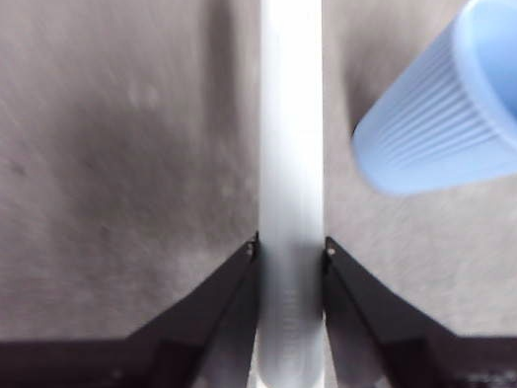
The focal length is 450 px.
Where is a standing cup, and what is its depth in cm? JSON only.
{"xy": [481, 109], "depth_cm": 17.2}
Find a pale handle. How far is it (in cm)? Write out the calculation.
Pixel: (291, 122)
Edges: (259, 161), (323, 161)
Apparent size = 323 - 259 = 64 px
Actual size ≈ 1.7 cm
Depth = focal length · actual size / apparent size = 450 · 1.7 / 64 = 12.0 cm
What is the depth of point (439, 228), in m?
0.28
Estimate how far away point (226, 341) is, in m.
0.09
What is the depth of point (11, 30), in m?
0.22
